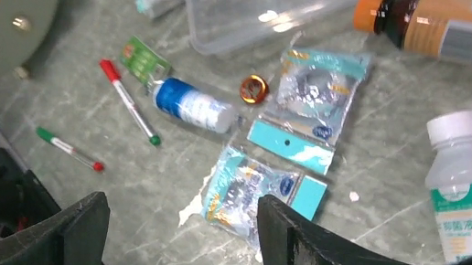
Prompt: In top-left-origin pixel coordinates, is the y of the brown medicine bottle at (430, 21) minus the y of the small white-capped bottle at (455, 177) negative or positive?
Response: negative

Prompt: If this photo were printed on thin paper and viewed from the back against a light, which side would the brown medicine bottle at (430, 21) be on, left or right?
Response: left

